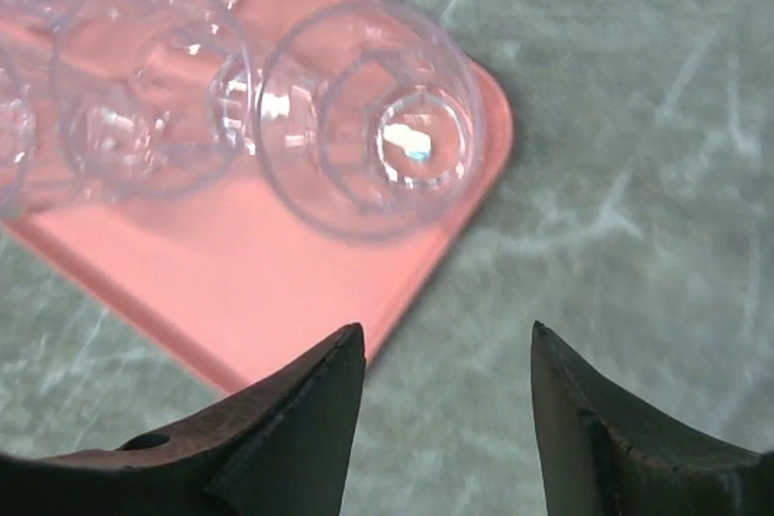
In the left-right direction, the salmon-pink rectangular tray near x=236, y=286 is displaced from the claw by 12.1 centimeters left.
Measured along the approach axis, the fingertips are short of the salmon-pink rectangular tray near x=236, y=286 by 11.0 centimeters.
